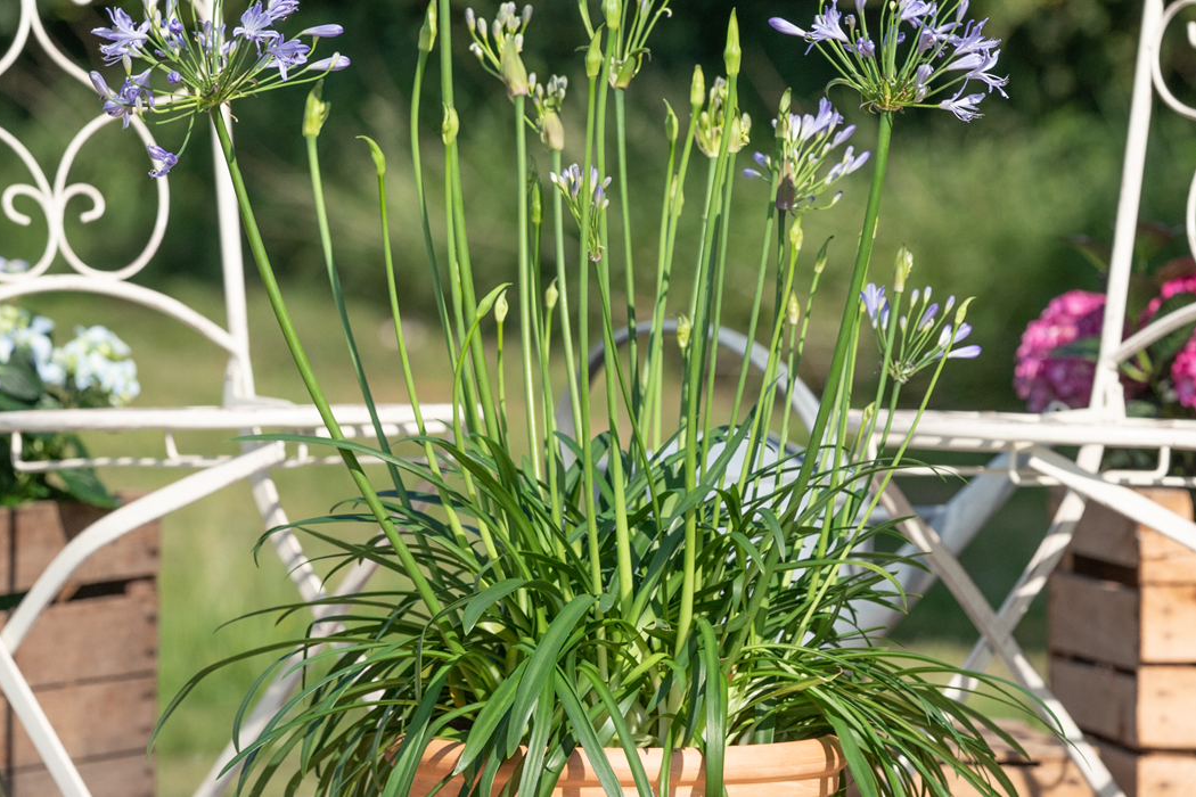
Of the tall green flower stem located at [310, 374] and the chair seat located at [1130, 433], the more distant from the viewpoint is the chair seat.
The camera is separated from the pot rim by 1.17 meters.
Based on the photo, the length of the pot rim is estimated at 0.28 meters.
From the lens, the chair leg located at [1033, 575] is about 1.73 meters away.
